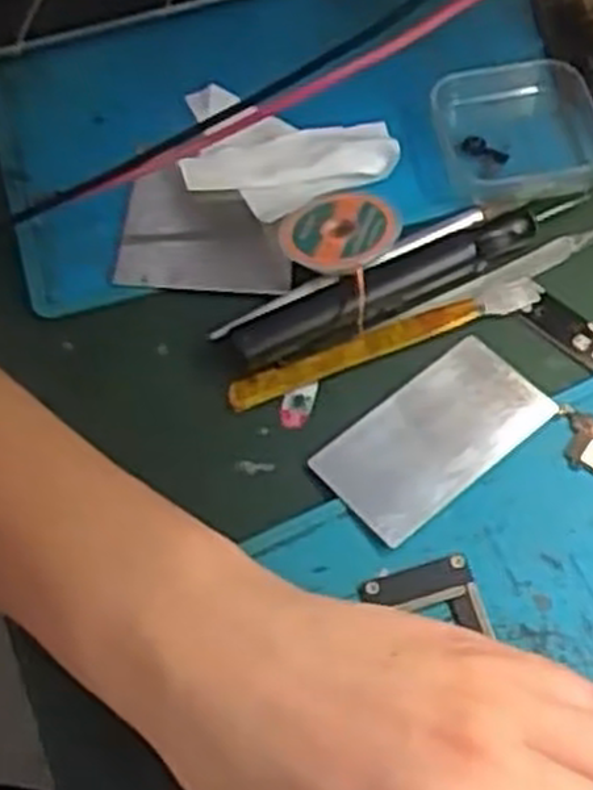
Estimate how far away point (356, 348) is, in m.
0.38
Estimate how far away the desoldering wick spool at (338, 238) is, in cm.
38.9
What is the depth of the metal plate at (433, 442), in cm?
36.5
